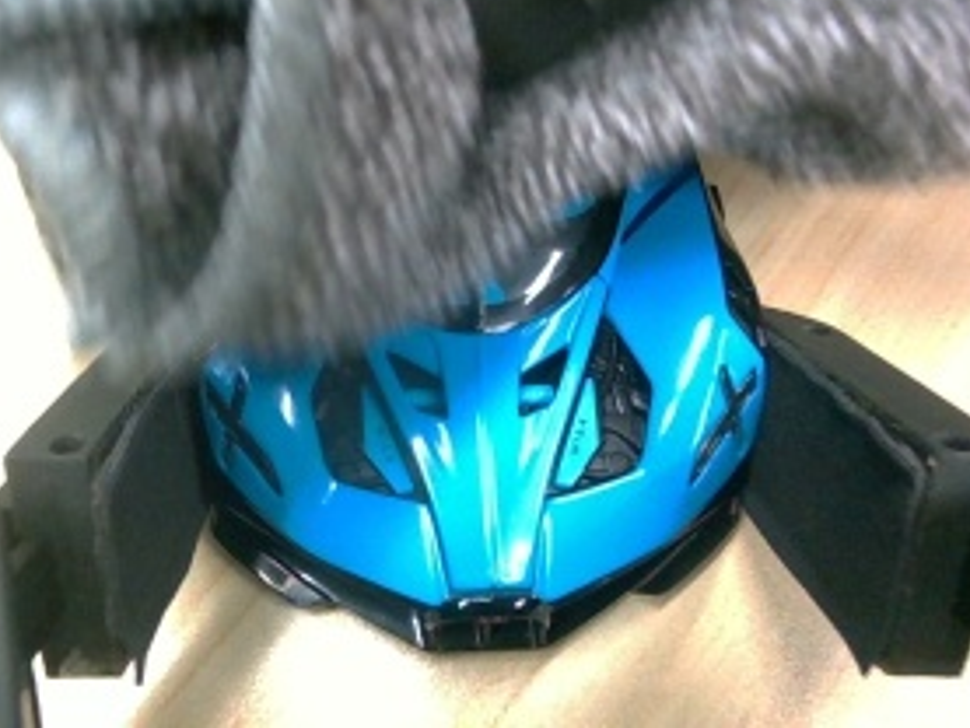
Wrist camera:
For a narrow frame that holds only half the photo, left or right, which half should go in so the part of the grey cloth at column 204, row 43 is excluded?
Answer:
Right
Poking the grey cloth at column 204, row 43 so it moves away from the image's vertical centre line: right or left side?
Answer:
Right
